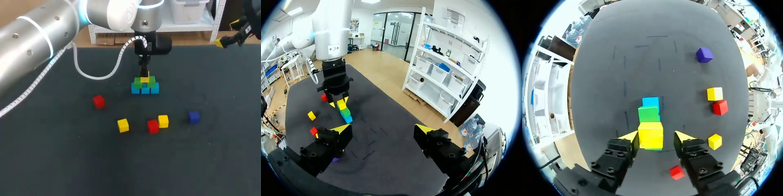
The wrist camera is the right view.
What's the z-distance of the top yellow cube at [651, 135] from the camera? Its depth is about 10.1 cm.
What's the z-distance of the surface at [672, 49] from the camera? Its depth is about 19.1 cm.
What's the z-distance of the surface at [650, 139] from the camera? Its depth is about 10.1 cm.
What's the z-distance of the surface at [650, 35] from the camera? Its depth is about 19.0 cm.
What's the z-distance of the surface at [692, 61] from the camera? Its depth is about 19.2 cm.
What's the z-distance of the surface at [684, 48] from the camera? Its depth is about 19.2 cm.
